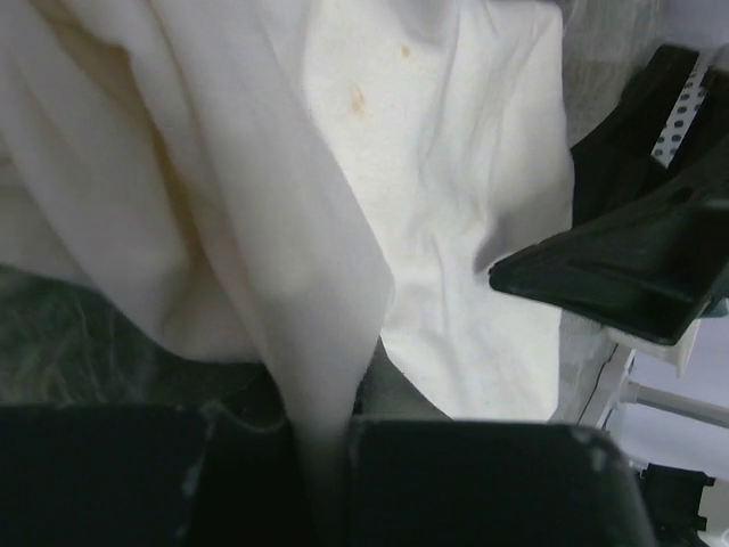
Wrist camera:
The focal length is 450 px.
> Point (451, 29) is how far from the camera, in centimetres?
I'd say 16.6 cm.
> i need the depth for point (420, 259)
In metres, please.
The camera is 0.179 m from point (420, 259).
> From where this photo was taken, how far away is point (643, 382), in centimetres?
About 58.4 cm from the camera.
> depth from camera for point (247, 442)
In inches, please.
It's 1.7 in away.
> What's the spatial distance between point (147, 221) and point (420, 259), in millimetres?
Roughly 104 mm.
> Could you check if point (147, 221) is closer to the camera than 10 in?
Yes
